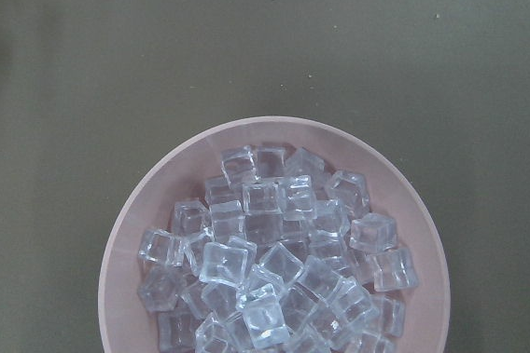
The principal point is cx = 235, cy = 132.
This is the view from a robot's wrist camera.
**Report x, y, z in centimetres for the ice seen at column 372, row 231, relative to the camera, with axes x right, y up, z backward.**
9.1, -6.6, -28.7

